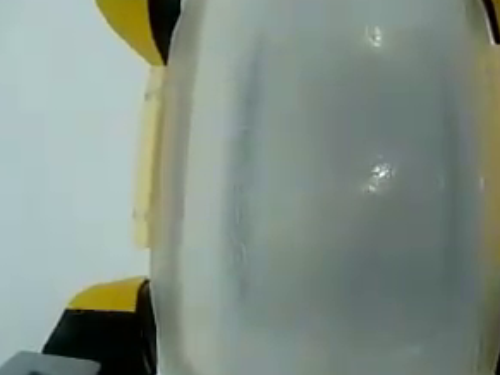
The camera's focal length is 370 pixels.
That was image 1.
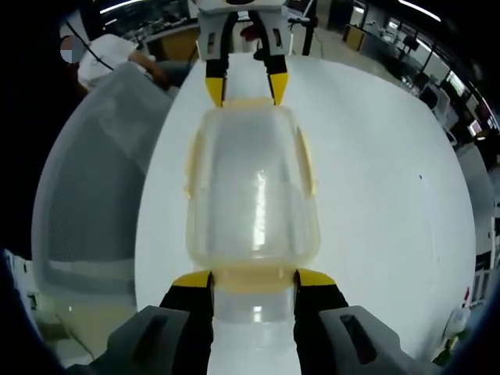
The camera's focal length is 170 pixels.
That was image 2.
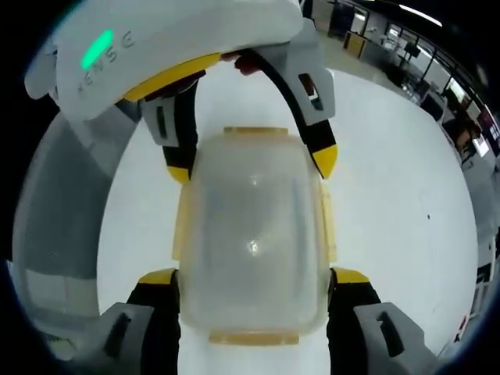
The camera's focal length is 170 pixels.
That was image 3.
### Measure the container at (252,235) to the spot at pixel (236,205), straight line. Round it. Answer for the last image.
3cm

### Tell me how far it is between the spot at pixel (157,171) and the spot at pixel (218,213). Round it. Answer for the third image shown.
14cm

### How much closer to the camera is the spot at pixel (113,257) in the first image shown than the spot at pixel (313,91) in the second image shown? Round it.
11cm

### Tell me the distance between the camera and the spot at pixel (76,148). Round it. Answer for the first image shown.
23cm

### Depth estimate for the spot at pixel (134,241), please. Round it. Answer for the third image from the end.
20cm

